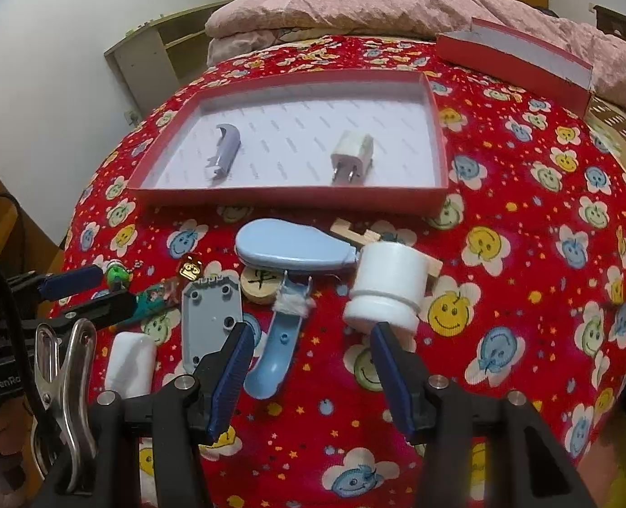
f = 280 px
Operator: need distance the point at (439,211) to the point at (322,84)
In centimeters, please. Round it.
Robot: Looks like 20 cm.
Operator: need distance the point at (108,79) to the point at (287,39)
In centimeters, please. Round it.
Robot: Looks like 114 cm.
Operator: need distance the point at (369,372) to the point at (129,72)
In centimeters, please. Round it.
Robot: Looks like 174 cm.
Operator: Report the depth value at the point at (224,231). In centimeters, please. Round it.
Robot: Depth: 21 cm.
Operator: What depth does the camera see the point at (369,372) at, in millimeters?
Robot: Its depth is about 146 mm.
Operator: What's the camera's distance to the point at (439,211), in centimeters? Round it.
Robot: Approximately 18 cm.
